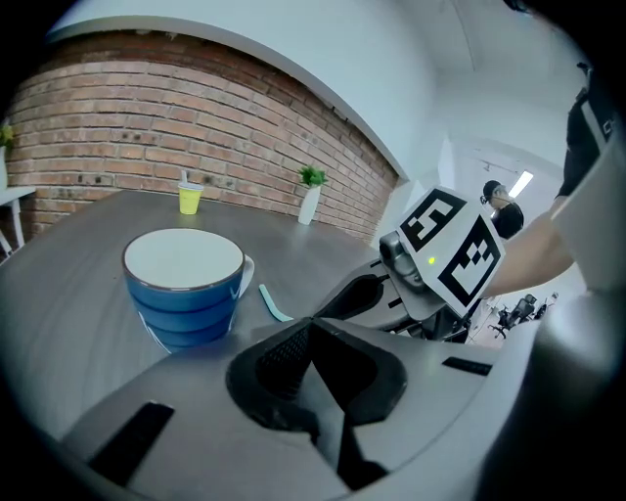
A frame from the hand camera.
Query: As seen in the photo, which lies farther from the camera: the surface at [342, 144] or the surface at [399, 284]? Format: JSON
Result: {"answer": "surface at [342, 144]"}
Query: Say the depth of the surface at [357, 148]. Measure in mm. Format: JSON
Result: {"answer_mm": 909}
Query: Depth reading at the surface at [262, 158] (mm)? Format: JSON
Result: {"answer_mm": 628}
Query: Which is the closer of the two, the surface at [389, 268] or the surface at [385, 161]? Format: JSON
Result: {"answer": "surface at [389, 268]"}
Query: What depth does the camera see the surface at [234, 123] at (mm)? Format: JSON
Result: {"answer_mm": 483}
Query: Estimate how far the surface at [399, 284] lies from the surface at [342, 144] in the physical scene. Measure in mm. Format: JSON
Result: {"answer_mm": 1003}
